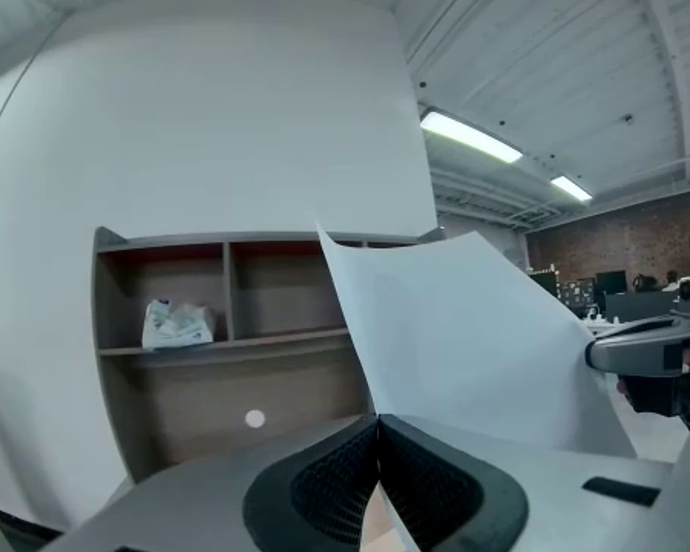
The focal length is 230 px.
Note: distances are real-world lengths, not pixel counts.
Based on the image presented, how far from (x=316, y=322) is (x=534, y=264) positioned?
5228mm

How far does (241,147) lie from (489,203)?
13.178ft

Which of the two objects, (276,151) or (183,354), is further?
(276,151)

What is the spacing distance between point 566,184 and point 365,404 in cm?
358.9

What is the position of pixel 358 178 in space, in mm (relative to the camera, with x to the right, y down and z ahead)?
(37, -313, 721)

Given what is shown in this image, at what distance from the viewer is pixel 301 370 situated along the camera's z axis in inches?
23.07

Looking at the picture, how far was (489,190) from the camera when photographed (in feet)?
9.792

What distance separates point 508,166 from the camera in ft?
8.103

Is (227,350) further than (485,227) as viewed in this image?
No

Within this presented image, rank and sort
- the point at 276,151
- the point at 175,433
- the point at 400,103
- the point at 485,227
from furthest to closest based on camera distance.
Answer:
1. the point at 485,227
2. the point at 400,103
3. the point at 276,151
4. the point at 175,433

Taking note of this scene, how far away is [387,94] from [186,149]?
759 mm

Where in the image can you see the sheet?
(463, 351)

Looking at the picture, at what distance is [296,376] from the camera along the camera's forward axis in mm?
581

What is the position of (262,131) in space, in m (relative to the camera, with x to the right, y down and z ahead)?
(-0.260, -0.450, 0.661)

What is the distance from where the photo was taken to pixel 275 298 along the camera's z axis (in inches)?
23.65

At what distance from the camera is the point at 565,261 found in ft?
11.039

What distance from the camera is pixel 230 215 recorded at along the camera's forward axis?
0.605m

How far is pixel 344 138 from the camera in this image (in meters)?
0.730
